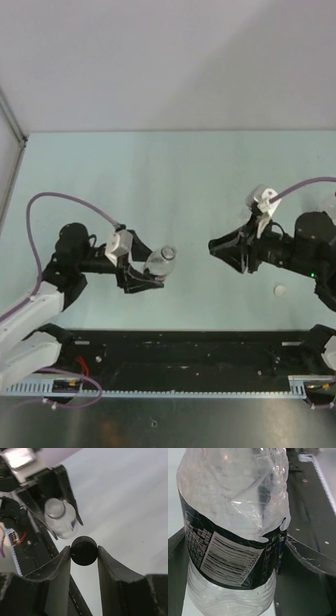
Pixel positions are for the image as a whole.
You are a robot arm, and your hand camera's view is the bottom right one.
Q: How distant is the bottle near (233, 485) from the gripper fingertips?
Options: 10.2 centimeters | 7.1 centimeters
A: 7.1 centimeters
